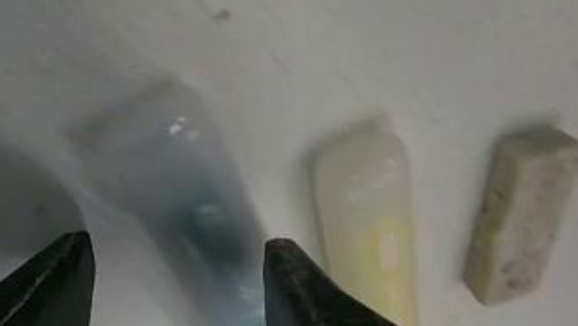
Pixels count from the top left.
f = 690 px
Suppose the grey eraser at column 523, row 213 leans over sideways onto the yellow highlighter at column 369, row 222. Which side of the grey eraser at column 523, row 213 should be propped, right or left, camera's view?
left

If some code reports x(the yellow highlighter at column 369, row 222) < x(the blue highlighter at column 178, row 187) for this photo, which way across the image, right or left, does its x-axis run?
left

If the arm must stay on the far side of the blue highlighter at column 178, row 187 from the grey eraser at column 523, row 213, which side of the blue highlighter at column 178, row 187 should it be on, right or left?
left

